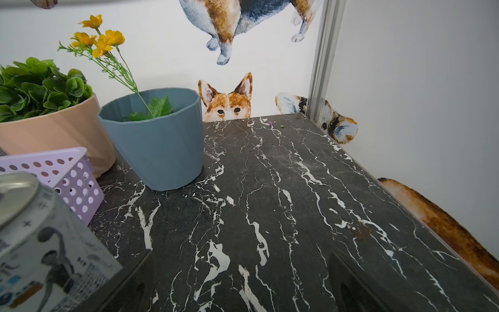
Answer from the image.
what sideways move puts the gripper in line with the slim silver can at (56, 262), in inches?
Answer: left 3.8
